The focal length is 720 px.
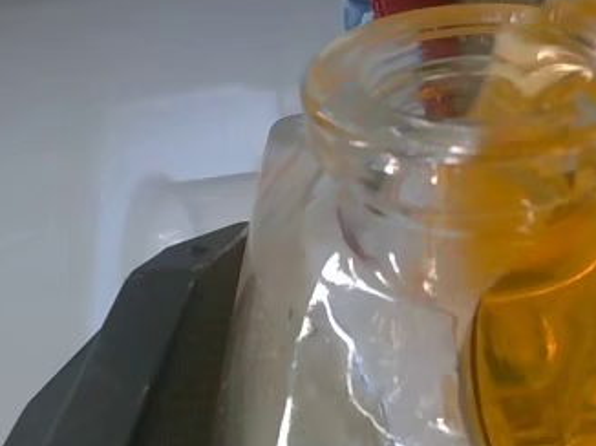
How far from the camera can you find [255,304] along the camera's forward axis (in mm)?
76

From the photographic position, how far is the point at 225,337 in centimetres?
7.7

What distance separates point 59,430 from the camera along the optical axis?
6.4 centimetres

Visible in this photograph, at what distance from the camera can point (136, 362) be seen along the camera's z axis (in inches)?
2.63

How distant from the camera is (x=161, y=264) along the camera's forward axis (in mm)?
79
